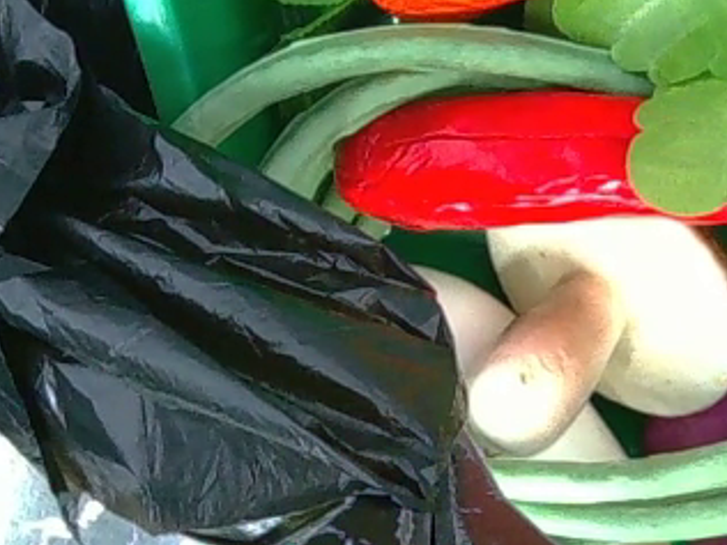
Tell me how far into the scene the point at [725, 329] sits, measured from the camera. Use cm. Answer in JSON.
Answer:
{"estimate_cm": 21.1}
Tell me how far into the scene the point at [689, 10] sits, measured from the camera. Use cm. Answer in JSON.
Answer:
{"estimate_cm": 19.0}
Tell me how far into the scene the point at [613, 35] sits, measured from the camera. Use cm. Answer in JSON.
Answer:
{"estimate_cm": 19.9}
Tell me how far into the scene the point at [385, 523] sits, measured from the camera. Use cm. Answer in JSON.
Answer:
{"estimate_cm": 10.1}
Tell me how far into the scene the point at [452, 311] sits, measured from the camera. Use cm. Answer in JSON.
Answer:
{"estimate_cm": 25.1}
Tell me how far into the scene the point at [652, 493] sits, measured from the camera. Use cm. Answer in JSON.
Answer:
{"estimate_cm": 19.7}
